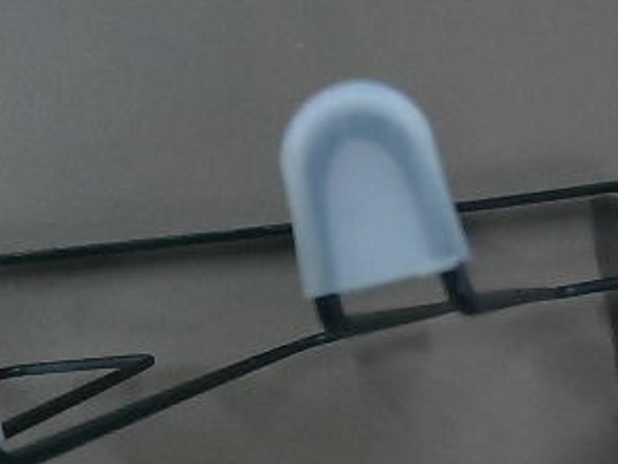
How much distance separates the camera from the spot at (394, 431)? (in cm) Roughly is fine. It's roughly 27 centimetres from the lens.
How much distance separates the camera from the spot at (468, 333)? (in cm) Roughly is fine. It's roughly 27 centimetres from the lens.
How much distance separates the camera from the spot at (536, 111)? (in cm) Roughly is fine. It's roughly 27 centimetres from the lens.
